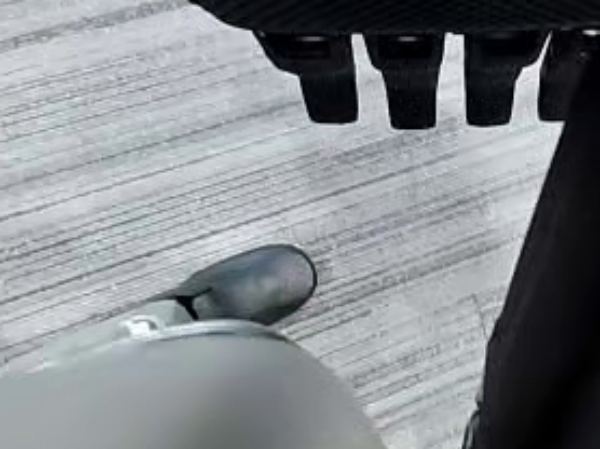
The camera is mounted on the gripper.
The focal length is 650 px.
How far is it from the surface at (277, 147) over to the surface at (596, 180)? In meters, please. A rough figure will do. Reply in plain English.
Roughly 0.56 meters in a straight line.
Could you figure out which of the surface at (596, 180) and the surface at (67, 39) is farther away? Reply in plain English.
The surface at (67, 39) is farther.
I'd like the distance from the camera to the surface at (242, 89). In meters, please. A rough figure will do. Reply in plain English.
0.61 meters.
Tell me the distance from the viewpoint to the surface at (437, 419). In meters, please. A rough figure will do. Reply in plain English.
It's about 0.60 meters away.
Any idea how far the surface at (67, 39) is from the surface at (454, 141)? In meters, please. A rough figure will do. Reply in plain English.
I get 0.34 meters.
Find the distance between the surface at (454, 141) and the camera. In meters, please. A rough figure will do. Reply in plain English.
Close to 0.60 meters.
Along the viewing direction, how far away is the surface at (277, 147)? In meters, please. A rough figure will do. Reply in plain English.
About 0.61 meters.
How much distance separates the camera from the surface at (201, 55)? In meters, please. A rough figure will do. Reply in plain English.
Depth: 0.61 meters.
